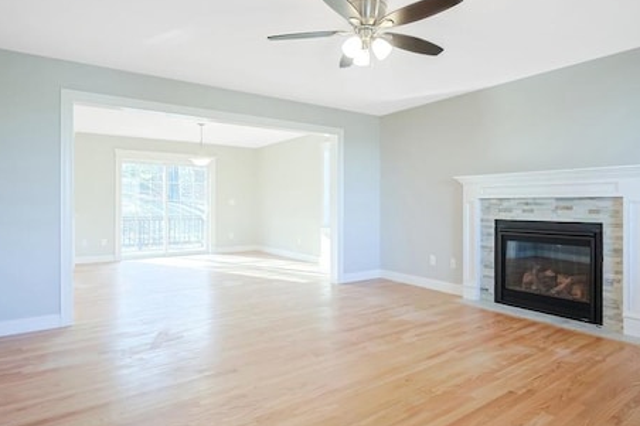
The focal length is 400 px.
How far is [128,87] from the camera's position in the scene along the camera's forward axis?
410 centimetres

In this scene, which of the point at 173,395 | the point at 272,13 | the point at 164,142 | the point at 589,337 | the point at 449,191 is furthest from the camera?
the point at 164,142

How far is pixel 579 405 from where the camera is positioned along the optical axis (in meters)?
2.21

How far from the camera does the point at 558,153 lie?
402cm

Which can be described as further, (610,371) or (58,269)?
(58,269)

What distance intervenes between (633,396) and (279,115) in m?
4.37

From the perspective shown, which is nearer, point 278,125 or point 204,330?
point 204,330

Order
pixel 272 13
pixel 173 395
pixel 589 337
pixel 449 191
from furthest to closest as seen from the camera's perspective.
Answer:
pixel 449 191
pixel 589 337
pixel 272 13
pixel 173 395

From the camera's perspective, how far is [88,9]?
2.80m

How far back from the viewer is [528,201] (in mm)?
4136

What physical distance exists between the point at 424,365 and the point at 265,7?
8.95ft

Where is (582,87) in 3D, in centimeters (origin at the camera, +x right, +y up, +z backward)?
(254, 122, -380)

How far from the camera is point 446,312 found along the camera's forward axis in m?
4.16

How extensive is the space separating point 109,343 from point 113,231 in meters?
5.60

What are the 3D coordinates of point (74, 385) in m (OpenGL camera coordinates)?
(-1.54, -1.09, -2.50)

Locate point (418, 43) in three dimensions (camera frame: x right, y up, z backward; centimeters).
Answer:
(67, 116, -269)

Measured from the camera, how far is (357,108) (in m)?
5.63

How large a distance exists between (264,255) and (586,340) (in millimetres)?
6711

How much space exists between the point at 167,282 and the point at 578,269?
203 inches

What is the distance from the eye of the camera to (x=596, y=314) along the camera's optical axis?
359 centimetres

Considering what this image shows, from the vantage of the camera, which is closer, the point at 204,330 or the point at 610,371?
the point at 610,371

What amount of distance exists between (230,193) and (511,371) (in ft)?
25.9

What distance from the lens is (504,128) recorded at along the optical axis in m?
4.48
